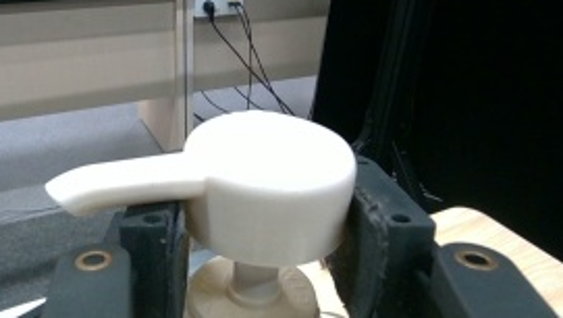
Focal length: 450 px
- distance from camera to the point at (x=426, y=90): 133.0 centimetres
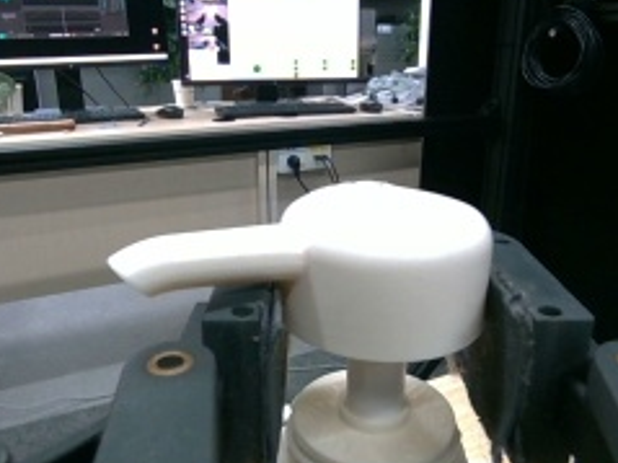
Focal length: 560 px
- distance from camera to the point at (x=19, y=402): 159.3 centimetres
